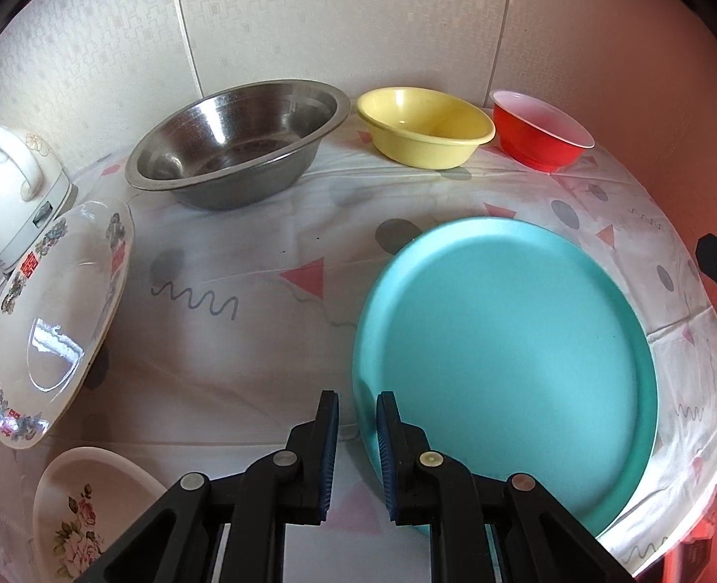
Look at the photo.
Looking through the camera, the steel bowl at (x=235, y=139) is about 9.7 inches away.
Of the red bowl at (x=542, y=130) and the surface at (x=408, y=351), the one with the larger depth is the red bowl at (x=542, y=130).
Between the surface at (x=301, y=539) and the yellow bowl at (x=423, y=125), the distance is 12.9 inches.
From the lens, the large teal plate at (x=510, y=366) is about 5.5 inches away.
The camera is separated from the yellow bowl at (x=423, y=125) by 10.2 inches.
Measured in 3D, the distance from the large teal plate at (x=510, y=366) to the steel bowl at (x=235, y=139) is 11.4 inches.
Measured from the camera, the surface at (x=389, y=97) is 9.5 inches away.
